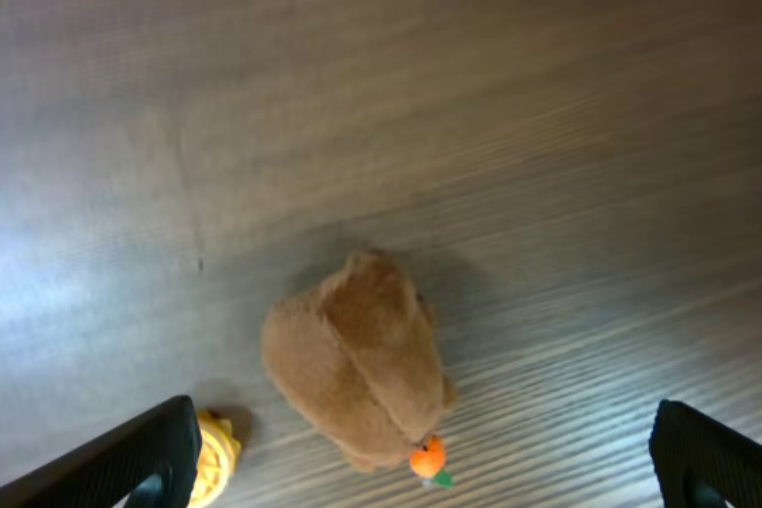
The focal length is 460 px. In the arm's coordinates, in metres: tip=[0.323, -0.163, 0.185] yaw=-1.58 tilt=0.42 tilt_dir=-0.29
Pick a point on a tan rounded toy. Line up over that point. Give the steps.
Tan rounded toy: at (352, 361)
Going straight down, the gripper lands at: (397, 317)
Error right in the image ≈ -0.020 m
Error up in the image ≈ -0.017 m
Image right, in the arm's axes = (cos(yaw), sin(yaw)) = (cos(-1.58), sin(-1.58)) = (-0.009, -1.000)
Image up, in the arm's axes = (-sin(yaw), cos(yaw)) = (1.000, -0.009)
Move = error right · image right + error up · image up = -0.020 · (-0.009, -1.000) + (-0.017) · (1.000, -0.009) = (-0.017, 0.020) m
Goal = tip + move = (0.323, -0.163) + (-0.017, 0.020) = (0.306, -0.143) m
Length of the move = √((-0.017)² + 0.020²) = 0.026 m
Lined up to begin with (within 0.02 m)? 0.026 ≥ 0.02, so no
